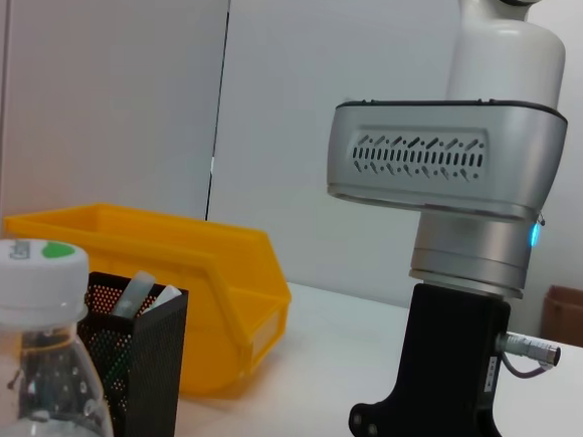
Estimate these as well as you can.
[request] How far does the camera sit from the bin seen at (x=174, y=272)? Reply in plain English.
[reply] It's 45.9 centimetres away.
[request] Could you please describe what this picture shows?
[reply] A silver, white and black robotic arm stands over a white surface, with a yellow plastic bin, a black mesh holder and a clear bottle with a white cap to the left.
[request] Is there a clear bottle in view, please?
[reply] Yes, there is.
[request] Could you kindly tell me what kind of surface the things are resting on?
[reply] They are on a plain white surface, with pale panels behind it.
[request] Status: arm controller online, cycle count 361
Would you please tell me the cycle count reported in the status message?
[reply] 361 cycles
